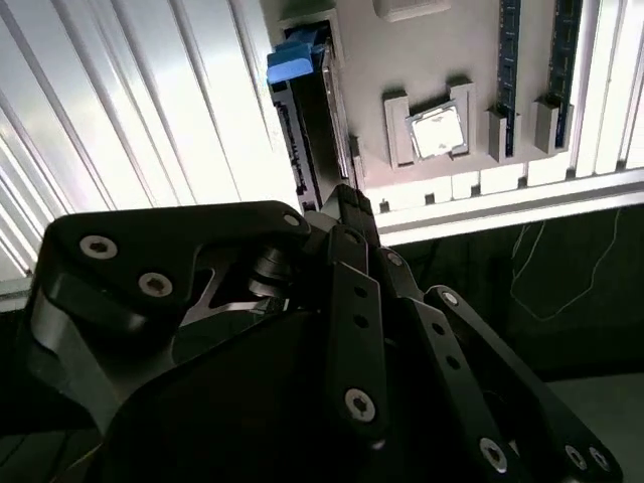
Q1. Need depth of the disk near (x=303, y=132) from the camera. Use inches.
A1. Maybe 6.4in.

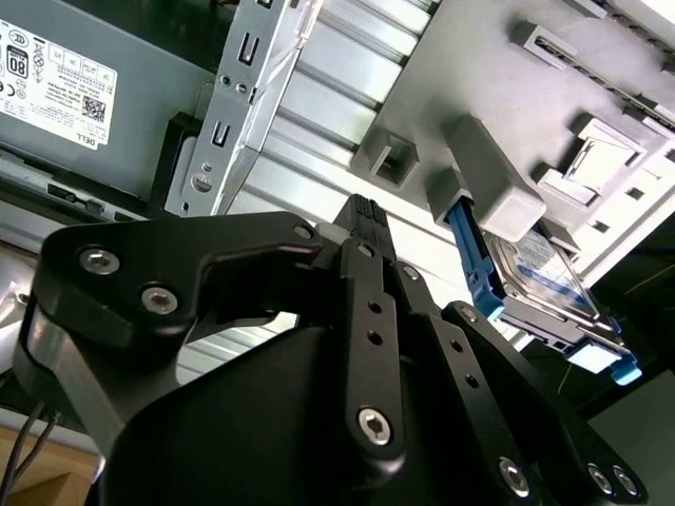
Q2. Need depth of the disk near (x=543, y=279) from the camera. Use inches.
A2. Maybe 11.1in.

